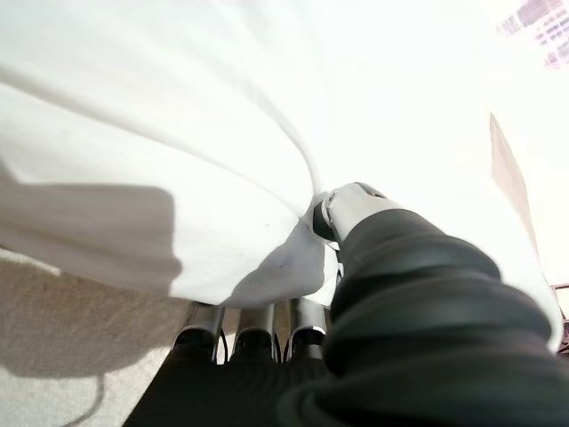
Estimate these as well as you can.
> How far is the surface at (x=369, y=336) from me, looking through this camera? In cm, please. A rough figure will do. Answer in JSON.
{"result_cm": 5}
